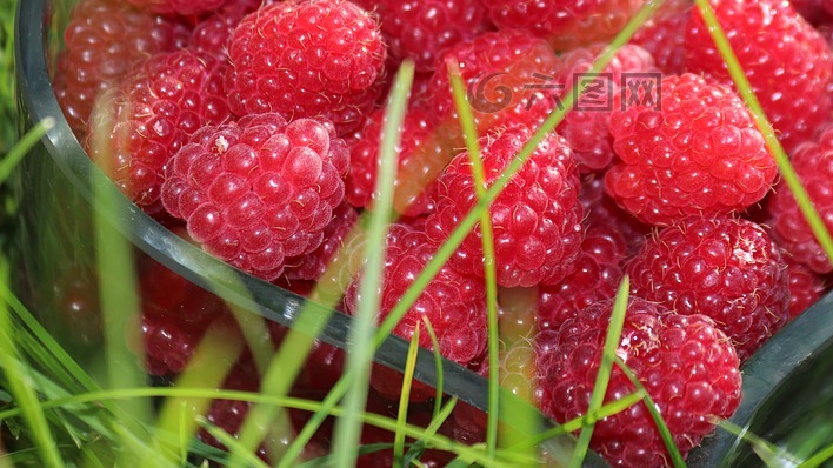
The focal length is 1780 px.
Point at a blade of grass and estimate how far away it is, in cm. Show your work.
Pixel: (488, 247)
Edges: (453, 67), (492, 455)
Size in the image = √((492 - 453)² + (455 - 67)²) = 390 px
Real size ≈ 3.8 cm
Distance = focal length × real size / size in the image = 1780 × 3.8 / 390 = 17.3 cm
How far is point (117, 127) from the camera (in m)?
0.193
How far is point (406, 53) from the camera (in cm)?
21.6
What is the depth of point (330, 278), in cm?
19.6
